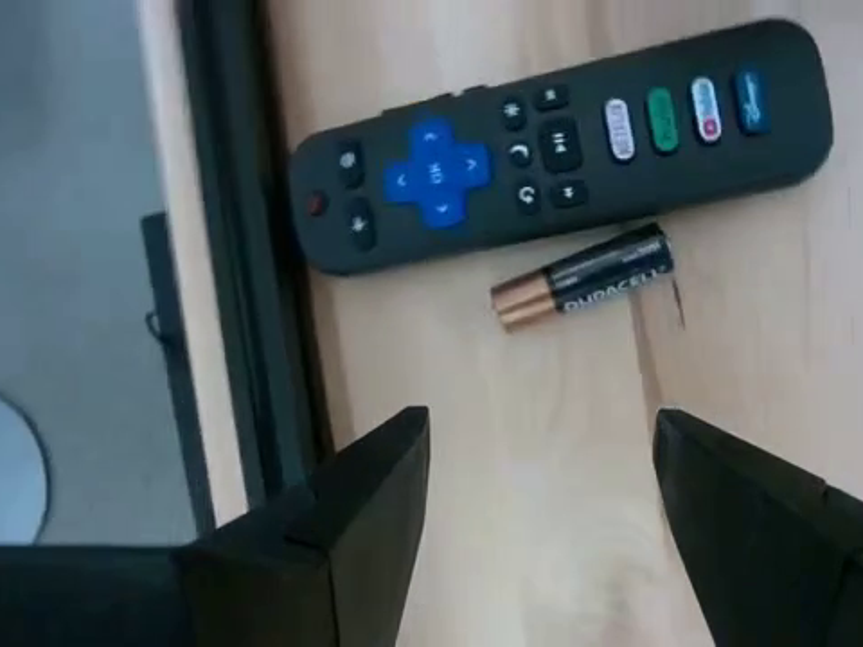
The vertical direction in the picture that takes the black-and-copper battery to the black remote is up.
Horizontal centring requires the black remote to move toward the left.
